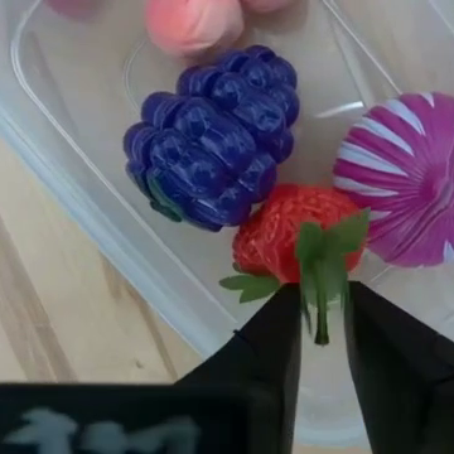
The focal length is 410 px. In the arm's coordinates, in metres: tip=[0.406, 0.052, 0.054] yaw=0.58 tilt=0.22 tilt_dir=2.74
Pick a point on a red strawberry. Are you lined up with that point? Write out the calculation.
Red strawberry: pixel (283, 237)
Spot straight below the gripper: (321, 293)
Error right in the picture ~ -0.011 m
Error up in the picture ~ 0.013 m
Picture right, in the arm's axes = (cos(yaw), sin(yaw)) = (cos(0.58), sin(0.58)) = (0.836, 0.548)
Picture up, in the arm's axes = (-sin(yaw), cos(yaw)) = (-0.548, 0.836)
Move = error right * picture right + error up * picture up = -0.011 * (0.836, 0.548) + 0.013 * (-0.548, 0.836) = (-0.016, 0.005) m
Target = tip + move = (0.406, 0.052) + (-0.016, 0.005) = (0.390, 0.057) m
Distance to move = sqrt((-0.016)**2 + 0.005**2) = 0.017 m
Lined up (within 0.02 m)? 0.017 < 0.02, so yes
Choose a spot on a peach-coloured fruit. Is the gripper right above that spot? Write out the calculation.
Peach-coloured fruit: pixel (193, 24)
Spot straight below the gripper: (321, 293)
Error right in the picture ~ -0.041 m
Error up in the picture ~ 0.077 m
Picture right, in the arm's axes = (cos(yaw), sin(yaw)) = (cos(0.58), sin(0.58)) = (0.836, 0.548)
Picture up, in the arm's axes = (-sin(yaw), cos(yaw)) = (-0.548, 0.836)
Move = error right * picture right + error up * picture up = -0.041 * (0.836, 0.548) + 0.077 * (-0.548, 0.836) = (-0.076, 0.042) m
Target = tip + move = (0.406, 0.052) + (-0.076, 0.042) = (0.330, 0.094) m
Distance to move = sqrt((-0.076)**2 + 0.042**2) = 0.087 m
Lined up (within 0.02 m)? 0.087 >= 0.02, so no
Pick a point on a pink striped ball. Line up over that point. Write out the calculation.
Pink striped ball: pixel (425, 178)
Spot straight below the gripper: (321, 293)
Error right in the picture ~ 0.027 m
Error up in the picture ~ 0.031 m
Picture right, in the arm's axes = (cos(yaw), sin(yaw)) = (cos(0.58), sin(0.58)) = (0.836, 0.548)
Picture up, in the arm's axes = (-sin(yaw), cos(yaw)) = (-0.548, 0.836)
Move = error right * picture right + error up * picture up = 0.027 * (0.836, 0.548) + 0.031 * (-0.548, 0.836) = (0.006, 0.041) m
Target = tip + move = (0.406, 0.052) + (0.006, 0.041) = (0.412, 0.093) m
Distance to move = sqrt(0.006**2 + 0.041**2) = 0.041 m
Lined up already (within 0.02 m)? 0.041 >= 0.02, so no
